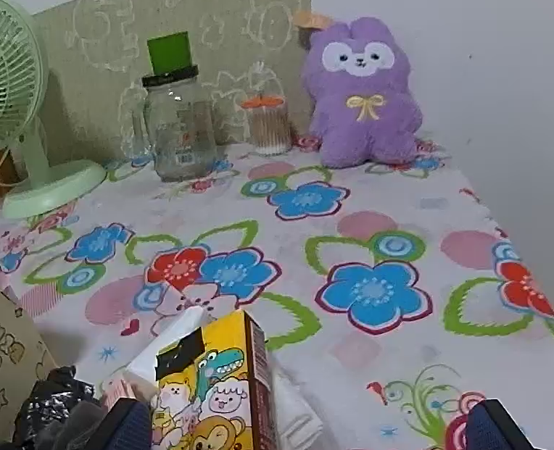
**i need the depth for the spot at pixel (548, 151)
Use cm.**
64.5 cm

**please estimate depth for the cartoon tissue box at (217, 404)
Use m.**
0.157 m

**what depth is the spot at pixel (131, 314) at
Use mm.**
325 mm

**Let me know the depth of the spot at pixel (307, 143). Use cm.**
63.9 cm

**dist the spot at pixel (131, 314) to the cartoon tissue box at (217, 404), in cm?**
19.0 cm

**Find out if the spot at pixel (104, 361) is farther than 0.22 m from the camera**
yep

